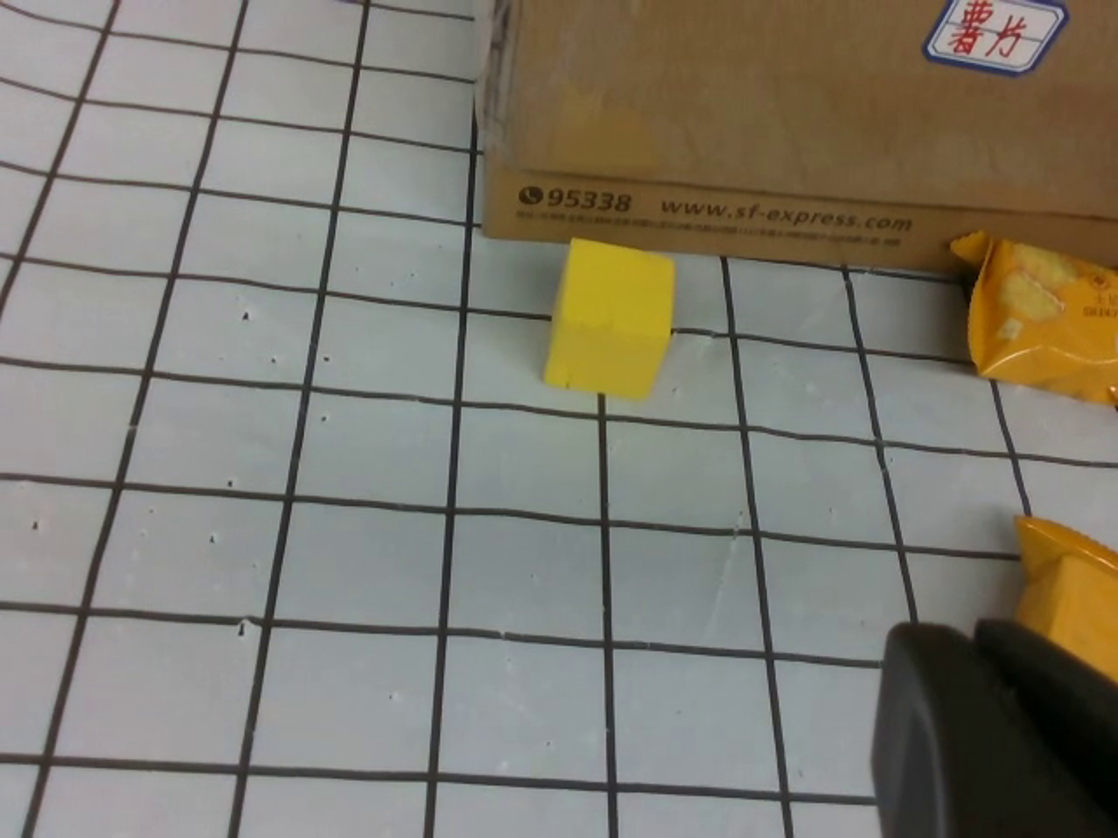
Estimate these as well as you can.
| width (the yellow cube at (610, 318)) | 4 cm |
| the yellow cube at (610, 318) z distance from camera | 34 cm |
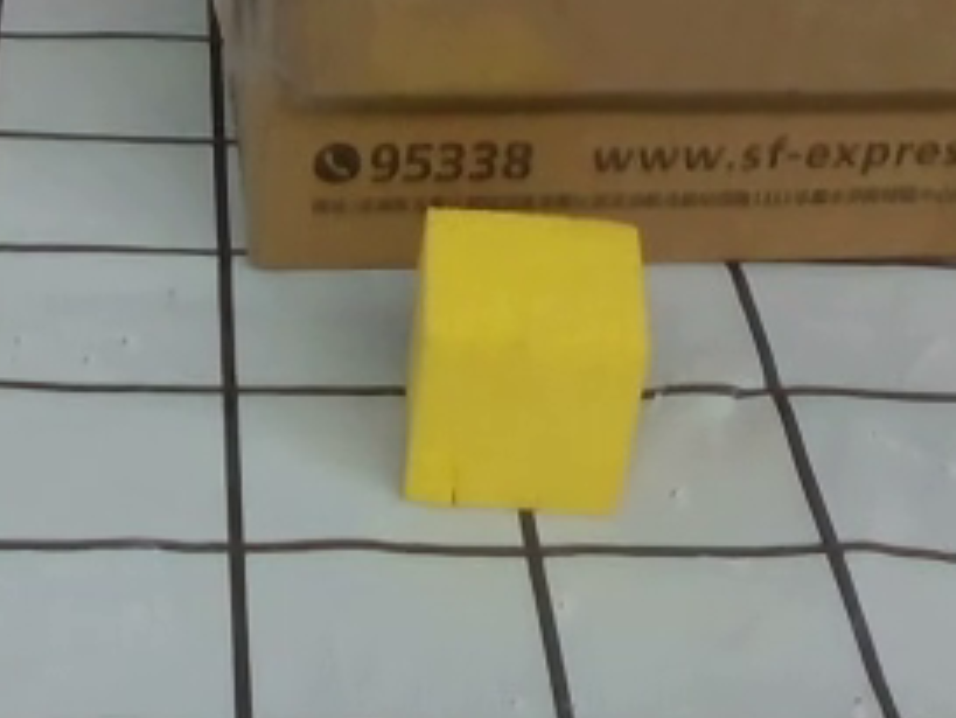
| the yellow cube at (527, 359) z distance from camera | 34 cm |
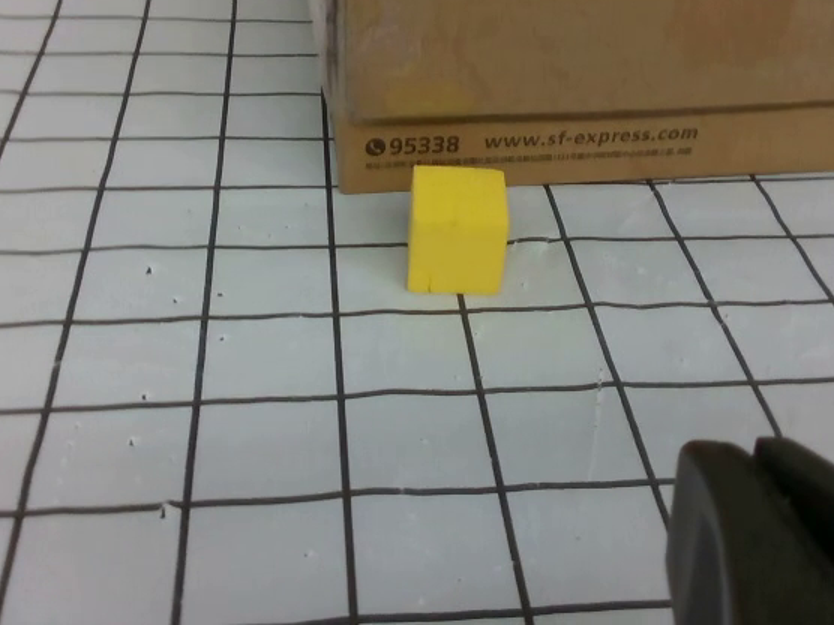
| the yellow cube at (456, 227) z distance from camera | 33 cm |
